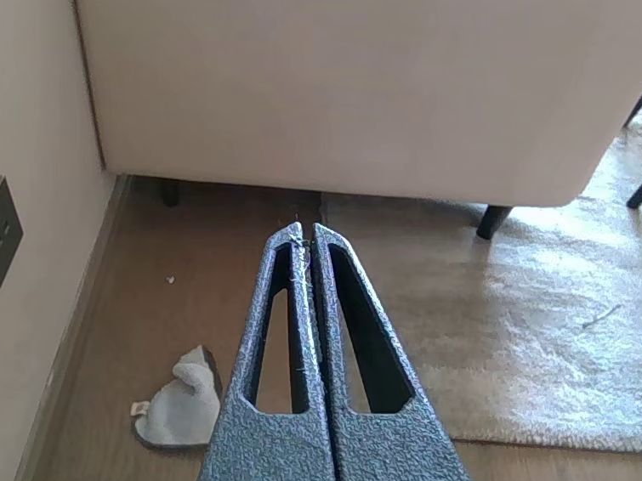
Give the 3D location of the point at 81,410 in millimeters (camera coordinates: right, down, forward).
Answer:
(-360, 255, 783)

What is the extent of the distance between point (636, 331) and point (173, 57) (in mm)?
938

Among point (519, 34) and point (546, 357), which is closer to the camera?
point (519, 34)

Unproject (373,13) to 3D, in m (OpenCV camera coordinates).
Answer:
(0.067, -0.306, 0.781)

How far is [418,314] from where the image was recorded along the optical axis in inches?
40.03

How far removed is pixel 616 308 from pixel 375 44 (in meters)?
0.69

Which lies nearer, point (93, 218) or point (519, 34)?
point (519, 34)

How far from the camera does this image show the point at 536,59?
84.9cm

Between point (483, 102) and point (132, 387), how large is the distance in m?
0.70

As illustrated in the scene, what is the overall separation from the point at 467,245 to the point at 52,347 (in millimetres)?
808

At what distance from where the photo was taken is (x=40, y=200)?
2.136 feet

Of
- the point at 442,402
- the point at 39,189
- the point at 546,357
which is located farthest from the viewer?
the point at 546,357

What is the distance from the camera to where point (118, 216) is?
3.371ft

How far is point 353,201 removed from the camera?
1.20 meters

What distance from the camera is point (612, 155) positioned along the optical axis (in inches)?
58.62

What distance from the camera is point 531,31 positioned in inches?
32.17

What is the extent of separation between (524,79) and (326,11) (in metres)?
0.31

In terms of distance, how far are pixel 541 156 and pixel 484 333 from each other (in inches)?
12.35

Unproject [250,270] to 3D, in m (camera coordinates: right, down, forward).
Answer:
(-0.136, 0.057, 1.033)

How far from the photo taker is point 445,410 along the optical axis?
2.907ft

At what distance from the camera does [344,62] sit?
0.83 meters

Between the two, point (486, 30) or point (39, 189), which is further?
point (486, 30)

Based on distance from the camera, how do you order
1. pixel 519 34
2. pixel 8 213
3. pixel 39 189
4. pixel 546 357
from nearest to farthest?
pixel 8 213 → pixel 39 189 → pixel 519 34 → pixel 546 357
